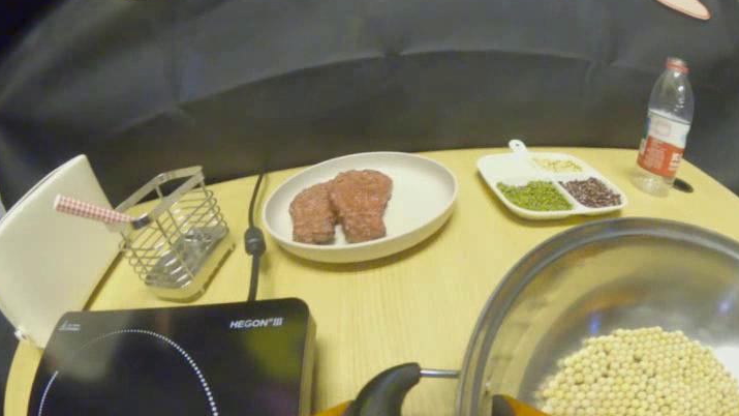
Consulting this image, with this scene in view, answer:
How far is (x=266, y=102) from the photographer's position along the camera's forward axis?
1.498ft

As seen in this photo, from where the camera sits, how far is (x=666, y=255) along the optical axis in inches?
6.13

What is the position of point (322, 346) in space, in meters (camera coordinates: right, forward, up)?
(-0.037, 0.218, -0.111)

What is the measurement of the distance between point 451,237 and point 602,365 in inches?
7.54

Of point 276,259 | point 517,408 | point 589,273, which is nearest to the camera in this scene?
point 517,408

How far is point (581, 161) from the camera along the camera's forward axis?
1.275ft

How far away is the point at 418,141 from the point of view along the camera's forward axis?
19.30 inches

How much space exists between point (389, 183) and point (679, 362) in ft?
1.151

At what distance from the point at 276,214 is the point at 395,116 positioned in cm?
23.5

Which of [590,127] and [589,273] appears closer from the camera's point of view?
[589,273]

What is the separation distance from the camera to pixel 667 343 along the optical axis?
0.459ft

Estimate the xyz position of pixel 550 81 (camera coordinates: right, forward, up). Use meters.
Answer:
(0.261, 0.420, 0.236)

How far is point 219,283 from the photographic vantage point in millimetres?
305

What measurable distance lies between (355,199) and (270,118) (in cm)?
23.1

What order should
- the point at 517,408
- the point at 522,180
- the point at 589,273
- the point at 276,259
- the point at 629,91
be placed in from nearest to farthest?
the point at 517,408 < the point at 589,273 < the point at 276,259 < the point at 522,180 < the point at 629,91

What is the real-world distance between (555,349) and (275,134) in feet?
1.550

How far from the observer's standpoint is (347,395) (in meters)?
0.177

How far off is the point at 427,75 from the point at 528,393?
44.5 centimetres

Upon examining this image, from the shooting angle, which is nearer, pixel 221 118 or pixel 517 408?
pixel 517 408

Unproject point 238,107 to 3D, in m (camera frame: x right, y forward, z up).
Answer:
(-0.202, 0.457, 0.180)

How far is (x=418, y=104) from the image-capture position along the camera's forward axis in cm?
45.9

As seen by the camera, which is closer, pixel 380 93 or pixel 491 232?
pixel 491 232

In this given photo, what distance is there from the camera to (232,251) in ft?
1.138
